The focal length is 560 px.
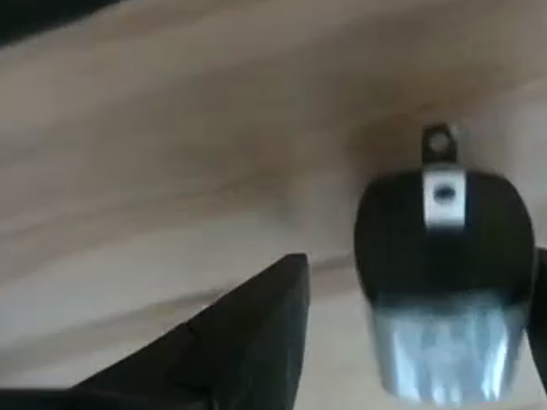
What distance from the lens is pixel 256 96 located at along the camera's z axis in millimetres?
96

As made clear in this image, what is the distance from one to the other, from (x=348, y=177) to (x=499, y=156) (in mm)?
30

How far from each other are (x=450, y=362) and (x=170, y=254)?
6.1 centimetres

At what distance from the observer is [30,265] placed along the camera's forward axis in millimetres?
124

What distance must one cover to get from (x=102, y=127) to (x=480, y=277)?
0.225 ft

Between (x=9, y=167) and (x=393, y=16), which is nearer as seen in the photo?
(x=393, y=16)

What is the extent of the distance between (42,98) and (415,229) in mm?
65

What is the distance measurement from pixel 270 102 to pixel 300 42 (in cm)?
1.2

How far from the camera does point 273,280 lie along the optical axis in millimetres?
91

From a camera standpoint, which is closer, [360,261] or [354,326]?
[360,261]

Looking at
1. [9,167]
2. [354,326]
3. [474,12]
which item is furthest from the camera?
[354,326]

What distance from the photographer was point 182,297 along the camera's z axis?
0.131 meters

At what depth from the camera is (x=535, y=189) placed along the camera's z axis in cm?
10.7

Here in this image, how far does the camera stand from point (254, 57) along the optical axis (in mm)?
91

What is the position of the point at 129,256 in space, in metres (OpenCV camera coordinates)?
(-0.029, 0.011, 0.122)

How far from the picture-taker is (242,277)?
12.6 cm

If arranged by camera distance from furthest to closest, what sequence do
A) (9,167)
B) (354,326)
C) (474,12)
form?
1. (354,326)
2. (9,167)
3. (474,12)

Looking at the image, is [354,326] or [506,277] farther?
[354,326]

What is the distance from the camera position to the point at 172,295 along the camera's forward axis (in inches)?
5.15

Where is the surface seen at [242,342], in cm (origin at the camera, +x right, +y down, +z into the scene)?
(-0.3, 1.7, 7.0)

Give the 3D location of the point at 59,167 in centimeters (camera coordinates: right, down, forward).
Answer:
(-3.8, -0.7, 10.7)

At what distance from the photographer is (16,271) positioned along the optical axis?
126mm
